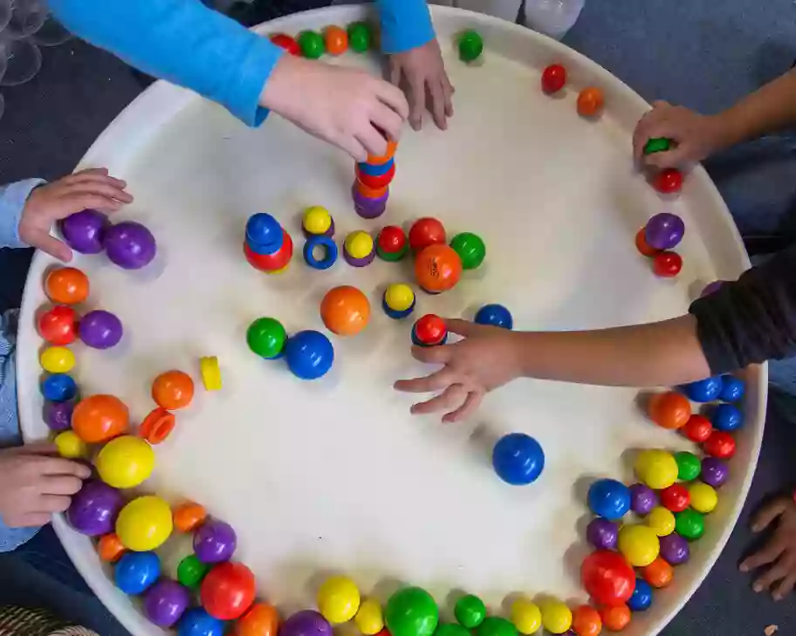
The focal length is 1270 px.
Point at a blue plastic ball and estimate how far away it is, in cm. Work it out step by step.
Location: (518, 459)
Edges: (500, 438), (535, 480)
Span in the image = √((535 − 500)² + (480 − 438)²) = 55 px
Physical span ≈ 5.9 cm
Distance = focal length × physical span / span in the image = 1270 × 5.9 / 55 = 136.2 cm
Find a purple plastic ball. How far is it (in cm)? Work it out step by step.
Location: (94, 509)
Edges: (77, 530), (112, 487)
Span in the image = √((112 − 77)² + (530 − 487)²) = 55 px
Physical span ≈ 5.9 cm
Distance = focal length × physical span / span in the image = 1270 × 5.9 / 55 = 136.2 cm
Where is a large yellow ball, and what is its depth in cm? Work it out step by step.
Location: (144, 523)
Edges: (121, 543), (167, 503)
Span in the image = √((167 − 121)² + (543 − 503)²) = 61 px
Physical span ≈ 6.3 cm
Distance = focal length × physical span / span in the image = 1270 × 6.3 / 61 = 131.2 cm
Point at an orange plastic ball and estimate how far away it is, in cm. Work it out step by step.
Location: (99, 419)
Edges: (72, 424), (129, 413)
Span in the image = √((129 − 72)² + (424 − 413)²) = 58 px
Physical span ≈ 6.2 cm
Distance = focal length × physical span / span in the image = 1270 × 6.2 / 58 = 135.8 cm
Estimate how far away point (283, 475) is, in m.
1.37
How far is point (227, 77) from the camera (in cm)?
120.4
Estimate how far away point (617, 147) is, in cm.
153.9
